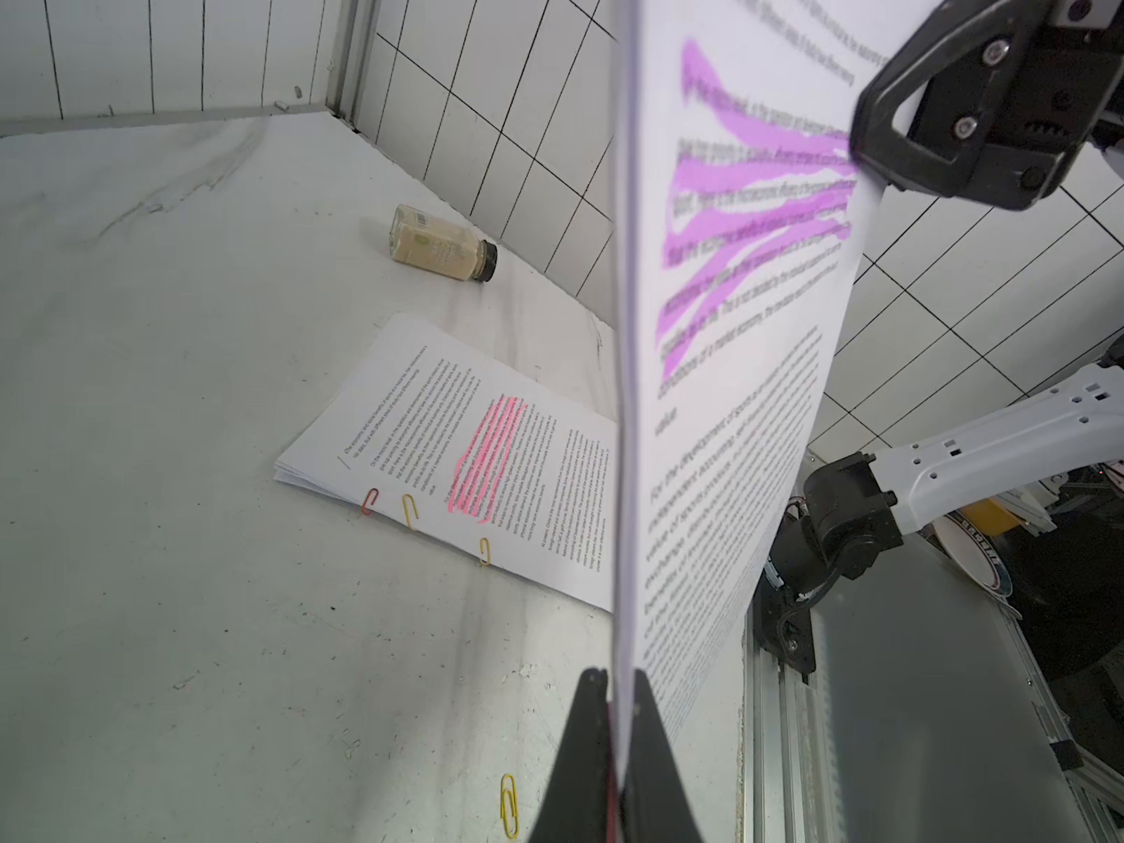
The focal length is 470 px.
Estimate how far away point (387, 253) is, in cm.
50.1
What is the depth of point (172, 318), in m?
0.330
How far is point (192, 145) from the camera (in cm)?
44.3
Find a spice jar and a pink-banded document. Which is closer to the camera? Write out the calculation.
Spice jar: at (444, 243), depth ≈ 50.7 cm
Pink-banded document: at (492, 468), depth ≈ 40.3 cm
Compare the depths: 40.3 < 50.7
Closer: pink-banded document
